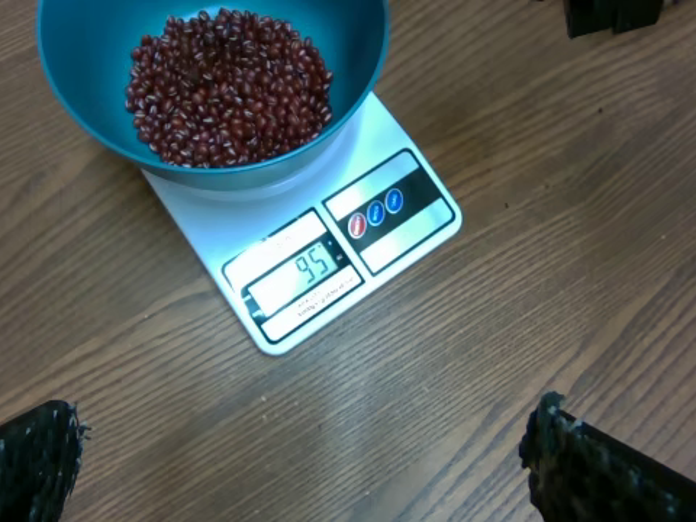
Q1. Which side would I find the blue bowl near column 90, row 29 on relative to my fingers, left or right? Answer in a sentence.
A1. The lateral correction needed for the blue bowl near column 90, row 29 is to the left.

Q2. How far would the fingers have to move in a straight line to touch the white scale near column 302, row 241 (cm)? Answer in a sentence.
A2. Measured at the fingertips, my distance to the white scale near column 302, row 241 is 19.4cm.

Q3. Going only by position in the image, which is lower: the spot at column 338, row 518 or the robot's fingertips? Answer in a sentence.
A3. In the image, the spot at column 338, row 518 appears lower than the robot's fingertips.

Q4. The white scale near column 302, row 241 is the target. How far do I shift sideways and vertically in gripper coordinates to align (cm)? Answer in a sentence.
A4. The sideways and vertical offset from the gripper's axis to the white scale near column 302, row 241 is 0.4cm left and 4.1cm down.

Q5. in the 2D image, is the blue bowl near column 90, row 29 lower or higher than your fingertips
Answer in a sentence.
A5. In the 2D image, the blue bowl near column 90, row 29 appears higher than the fingertips.

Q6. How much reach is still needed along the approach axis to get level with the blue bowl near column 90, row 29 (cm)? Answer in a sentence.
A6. The remaining forward travel before the fingers are even with the blue bowl near column 90, row 29 is 20.5cm.

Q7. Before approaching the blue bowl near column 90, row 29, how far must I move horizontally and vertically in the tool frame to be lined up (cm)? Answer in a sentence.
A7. The alignment correction needed for the blue bowl near column 90, row 29 in gripper coordinates is 11.6cm left and 7.4cm up.

